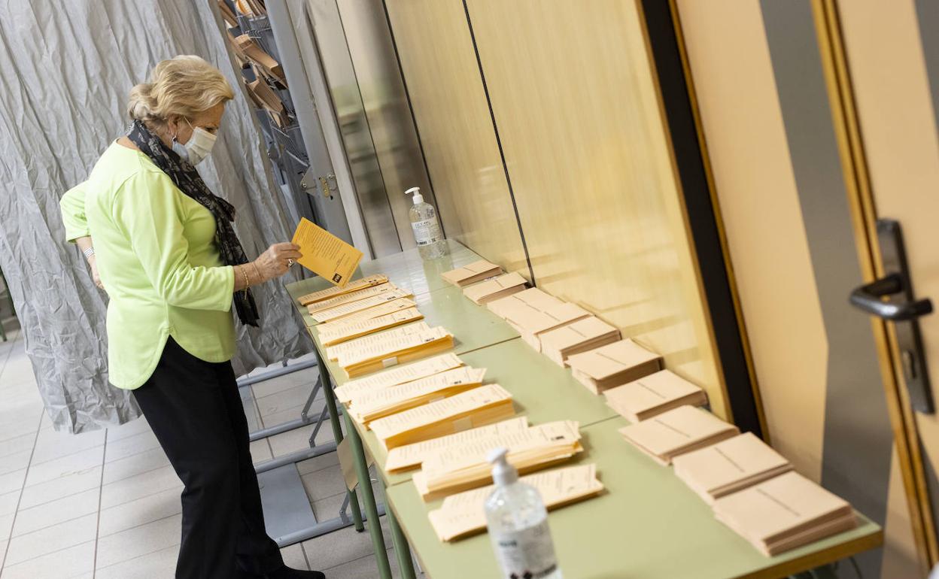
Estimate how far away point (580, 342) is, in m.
2.039
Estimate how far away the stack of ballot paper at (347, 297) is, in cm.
304.9
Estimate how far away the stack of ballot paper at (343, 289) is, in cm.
316.8
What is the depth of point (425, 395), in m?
1.951
